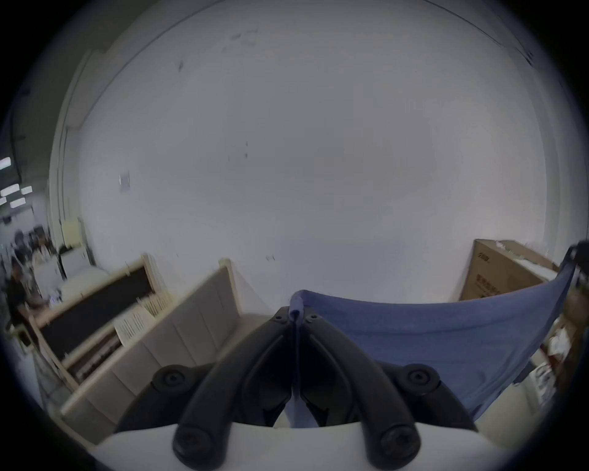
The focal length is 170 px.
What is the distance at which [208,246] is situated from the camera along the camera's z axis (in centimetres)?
100.2

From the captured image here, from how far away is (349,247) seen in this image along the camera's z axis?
0.847 meters

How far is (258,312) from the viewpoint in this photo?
3.485ft

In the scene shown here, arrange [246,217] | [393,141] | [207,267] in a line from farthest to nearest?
[207,267]
[246,217]
[393,141]

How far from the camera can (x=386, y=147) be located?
0.677m

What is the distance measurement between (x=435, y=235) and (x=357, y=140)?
2.092ft

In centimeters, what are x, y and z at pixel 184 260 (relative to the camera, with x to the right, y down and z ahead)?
(-78.4, 17.2, 107.8)

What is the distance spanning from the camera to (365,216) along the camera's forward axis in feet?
2.597

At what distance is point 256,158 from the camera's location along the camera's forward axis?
0.809m

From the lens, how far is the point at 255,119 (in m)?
0.752

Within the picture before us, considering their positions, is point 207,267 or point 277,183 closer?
point 277,183

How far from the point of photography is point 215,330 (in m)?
0.753

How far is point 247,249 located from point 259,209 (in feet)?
0.786

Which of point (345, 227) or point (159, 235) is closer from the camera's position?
point (345, 227)

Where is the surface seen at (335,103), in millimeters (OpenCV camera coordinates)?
(194, -635, 663)

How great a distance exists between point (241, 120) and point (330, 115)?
45.9 cm

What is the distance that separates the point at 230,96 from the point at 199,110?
0.227 meters

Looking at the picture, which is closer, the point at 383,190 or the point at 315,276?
the point at 383,190

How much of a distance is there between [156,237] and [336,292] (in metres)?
1.361

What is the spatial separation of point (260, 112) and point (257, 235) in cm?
65.3

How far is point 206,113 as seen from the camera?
778 millimetres

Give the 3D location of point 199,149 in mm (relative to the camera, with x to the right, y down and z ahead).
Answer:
(-561, -511, 847)

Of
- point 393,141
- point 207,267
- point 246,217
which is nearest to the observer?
point 393,141
